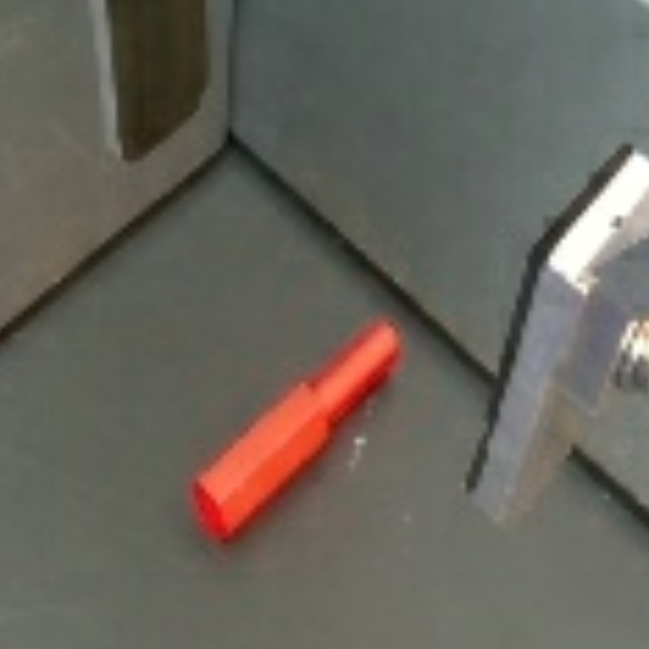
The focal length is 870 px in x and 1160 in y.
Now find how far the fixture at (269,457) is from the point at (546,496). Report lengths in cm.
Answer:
11.4
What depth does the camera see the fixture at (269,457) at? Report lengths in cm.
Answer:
33.1
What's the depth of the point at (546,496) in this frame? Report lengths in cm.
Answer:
35.5
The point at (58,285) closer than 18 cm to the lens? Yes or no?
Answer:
no
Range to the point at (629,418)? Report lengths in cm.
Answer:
35.1
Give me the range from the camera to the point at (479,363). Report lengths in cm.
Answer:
38.7
